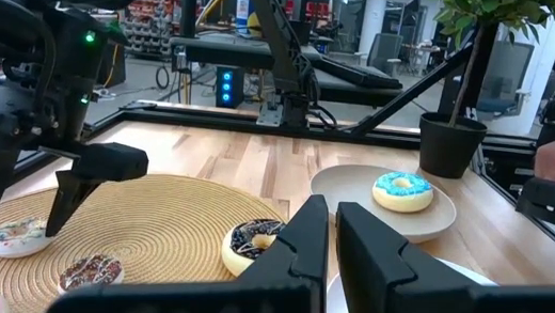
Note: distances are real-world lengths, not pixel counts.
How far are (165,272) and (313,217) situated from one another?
305 millimetres

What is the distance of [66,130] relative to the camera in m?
0.325

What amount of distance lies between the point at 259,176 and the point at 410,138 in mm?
440

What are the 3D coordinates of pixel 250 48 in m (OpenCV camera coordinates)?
(-0.094, -0.380, 1.222)

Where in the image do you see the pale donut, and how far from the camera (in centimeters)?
[18, 236], 35.8 centimeters

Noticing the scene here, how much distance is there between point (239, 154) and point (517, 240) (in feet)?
1.651

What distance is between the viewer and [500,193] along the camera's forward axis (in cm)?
62.9

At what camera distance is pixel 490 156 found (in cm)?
80.9

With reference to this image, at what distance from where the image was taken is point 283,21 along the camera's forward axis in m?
0.641

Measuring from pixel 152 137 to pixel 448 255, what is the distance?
24.19 inches

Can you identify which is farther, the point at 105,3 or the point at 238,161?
the point at 238,161

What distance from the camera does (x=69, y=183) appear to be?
33.8cm

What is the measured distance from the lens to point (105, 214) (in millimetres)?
449

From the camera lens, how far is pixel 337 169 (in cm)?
59.0

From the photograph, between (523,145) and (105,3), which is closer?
(105,3)

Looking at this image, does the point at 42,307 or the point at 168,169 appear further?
the point at 168,169

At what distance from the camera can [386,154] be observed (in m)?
0.787

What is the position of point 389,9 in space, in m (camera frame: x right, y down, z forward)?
(1.385, -1.827, 4.150)
